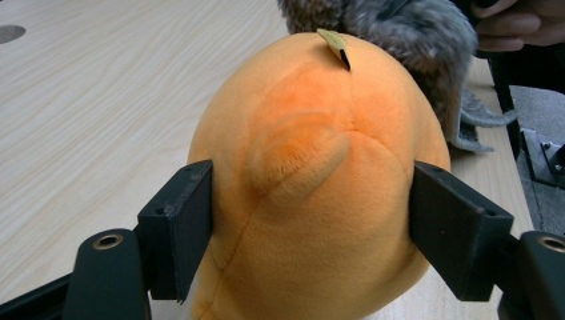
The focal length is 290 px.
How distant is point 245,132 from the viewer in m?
0.08

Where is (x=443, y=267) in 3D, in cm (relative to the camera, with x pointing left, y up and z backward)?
(-4.2, -2.8, -7.5)

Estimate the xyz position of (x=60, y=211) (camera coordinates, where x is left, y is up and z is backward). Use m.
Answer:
(0.134, -0.031, -0.173)

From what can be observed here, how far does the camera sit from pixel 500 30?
18.5 cm

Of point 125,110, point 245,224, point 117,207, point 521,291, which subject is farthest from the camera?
point 125,110

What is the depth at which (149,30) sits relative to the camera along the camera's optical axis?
0.34 metres

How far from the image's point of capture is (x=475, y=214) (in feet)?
0.21

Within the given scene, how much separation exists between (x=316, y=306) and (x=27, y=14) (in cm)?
47.2

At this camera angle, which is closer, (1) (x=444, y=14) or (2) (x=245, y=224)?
(2) (x=245, y=224)

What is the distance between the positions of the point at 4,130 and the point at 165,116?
117 mm

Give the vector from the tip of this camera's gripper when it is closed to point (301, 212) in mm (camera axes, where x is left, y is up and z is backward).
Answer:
(5, -6, 38)

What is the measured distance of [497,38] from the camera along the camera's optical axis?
0.19m

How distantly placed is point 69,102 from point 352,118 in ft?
0.85

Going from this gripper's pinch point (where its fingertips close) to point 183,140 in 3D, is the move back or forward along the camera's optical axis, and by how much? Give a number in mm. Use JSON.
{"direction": "forward", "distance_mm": 104}

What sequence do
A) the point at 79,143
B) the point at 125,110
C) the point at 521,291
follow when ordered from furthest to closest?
1. the point at 125,110
2. the point at 79,143
3. the point at 521,291

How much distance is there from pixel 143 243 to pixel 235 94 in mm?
50

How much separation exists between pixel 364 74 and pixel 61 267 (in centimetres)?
17.5

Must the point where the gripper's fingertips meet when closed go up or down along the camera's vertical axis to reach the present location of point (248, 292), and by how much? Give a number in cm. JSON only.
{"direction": "down", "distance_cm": 3.1}

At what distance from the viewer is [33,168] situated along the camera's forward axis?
194 mm

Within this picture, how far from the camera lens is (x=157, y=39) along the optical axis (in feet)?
1.05

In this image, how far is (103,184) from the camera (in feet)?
0.61

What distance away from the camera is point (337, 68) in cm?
8.5

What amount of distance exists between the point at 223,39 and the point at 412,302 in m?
0.31

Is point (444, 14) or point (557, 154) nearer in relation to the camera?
point (444, 14)

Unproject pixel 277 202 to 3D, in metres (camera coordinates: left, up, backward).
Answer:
(0.001, -0.011, -0.076)

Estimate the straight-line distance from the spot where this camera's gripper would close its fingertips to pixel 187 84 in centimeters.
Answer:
19.6

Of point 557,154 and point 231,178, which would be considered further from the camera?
point 557,154
